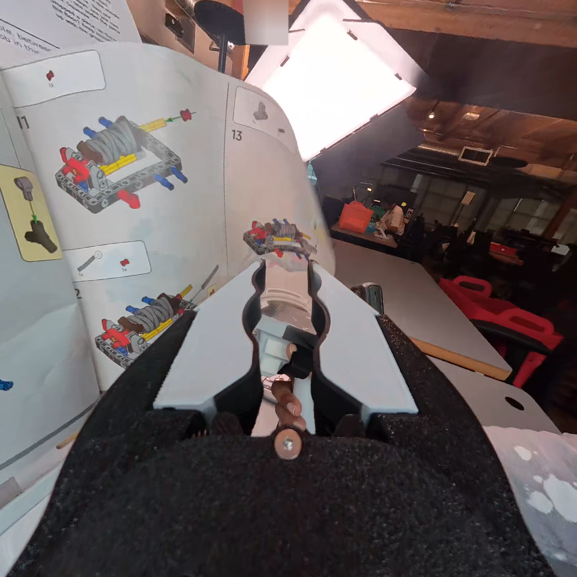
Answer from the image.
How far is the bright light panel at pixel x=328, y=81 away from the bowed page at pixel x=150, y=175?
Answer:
0.33 meters
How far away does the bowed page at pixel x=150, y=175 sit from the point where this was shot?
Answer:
0.14 meters
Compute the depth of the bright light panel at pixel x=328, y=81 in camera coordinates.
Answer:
0.34 meters
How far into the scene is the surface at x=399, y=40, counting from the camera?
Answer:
3.11 meters
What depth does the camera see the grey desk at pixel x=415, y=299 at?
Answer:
0.95 meters
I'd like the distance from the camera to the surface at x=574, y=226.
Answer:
4.71 meters
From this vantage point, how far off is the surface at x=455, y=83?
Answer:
3.07 meters
